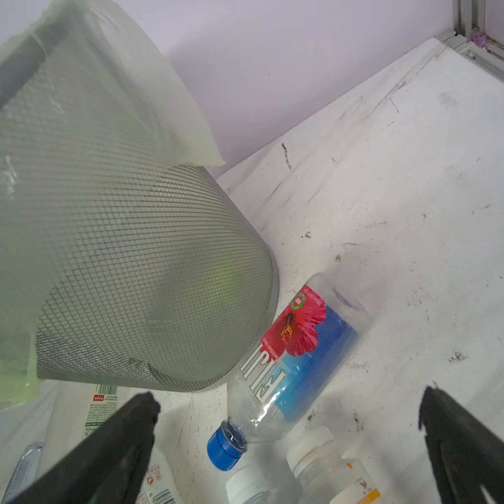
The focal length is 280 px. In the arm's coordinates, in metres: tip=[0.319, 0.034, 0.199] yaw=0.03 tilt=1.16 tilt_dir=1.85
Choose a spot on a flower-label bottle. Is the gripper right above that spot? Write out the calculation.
Flower-label bottle: at (292, 349)
Spot straight below the gripper: (400, 442)
Gap right in the image ~ -0.060 m
Gap up in the image ~ 0.058 m
Image right, in the arm's axes = (cos(yaw), sin(yaw)) = (cos(0.03), sin(0.03)) = (1.000, 0.030)
Image up, in the arm's axes = (-sin(yaw), cos(yaw)) = (-0.030, 1.000)
Move = gap right * image right + gap up * image up = -0.060 * (1.000, 0.030) + 0.058 * (-0.030, 1.000) = (-0.062, 0.056) m
Goal = tip + move = (0.319, 0.034) + (-0.062, 0.056) = (0.257, 0.090) m
Distance to move = sqrt((-0.062)**2 + 0.056**2) = 0.084 m
Lined up (within 0.02 m)? 0.084 >= 0.02, so no
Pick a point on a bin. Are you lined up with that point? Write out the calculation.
Bin: at (104, 261)
Spot straight below the gripper: (400, 442)
Gap right in the image ~ -0.115 m
Gap up in the image ~ 0.077 m
Image right, in the arm's axes = (cos(yaw), sin(yaw)) = (cos(0.03), sin(0.03)) = (1.000, 0.030)
Image up, in the arm's axes = (-sin(yaw), cos(yaw)) = (-0.030, 1.000)
Move = gap right * image right + gap up * image up = -0.115 * (1.000, 0.030) + 0.077 * (-0.030, 1.000) = (-0.117, 0.074) m
Goal = tip + move = (0.319, 0.034) + (-0.117, 0.074) = (0.202, 0.108) m
Distance to move = sqrt((-0.117)**2 + 0.074**2) = 0.138 m
Lined up (within 0.02 m)? 0.138 >= 0.02, so no
